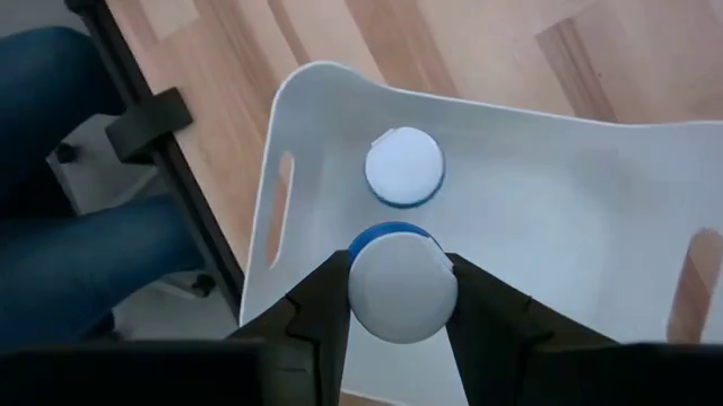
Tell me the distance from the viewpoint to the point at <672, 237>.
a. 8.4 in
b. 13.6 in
a
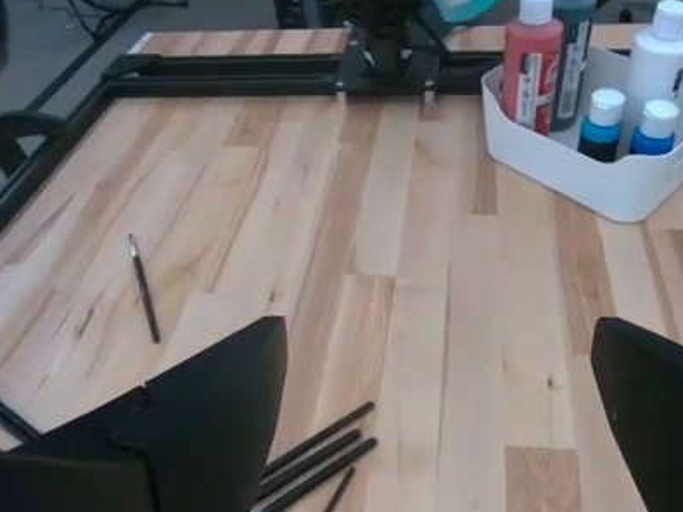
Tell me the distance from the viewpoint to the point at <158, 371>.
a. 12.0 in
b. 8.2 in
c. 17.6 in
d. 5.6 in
c
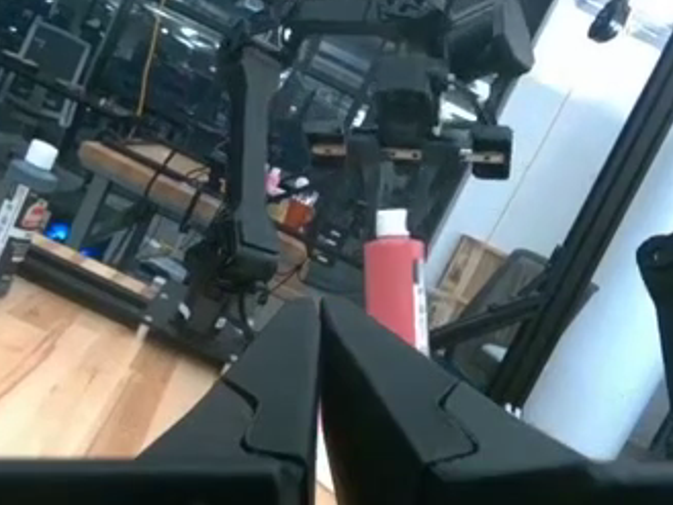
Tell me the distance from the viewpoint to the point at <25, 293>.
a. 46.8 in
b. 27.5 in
b
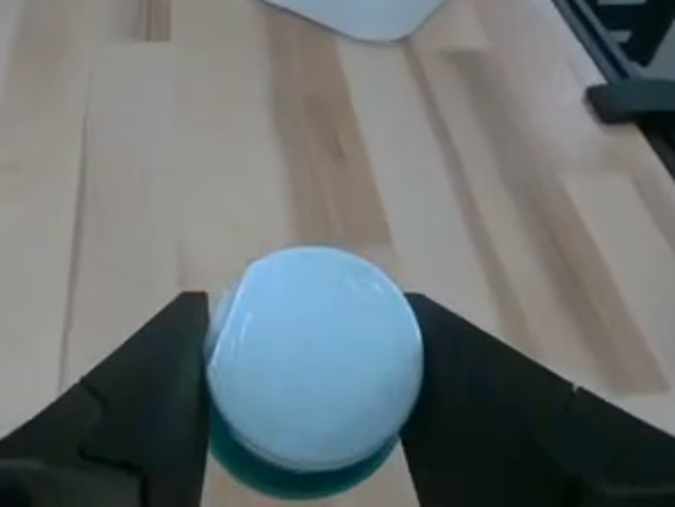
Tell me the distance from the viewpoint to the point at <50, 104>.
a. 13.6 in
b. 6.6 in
a
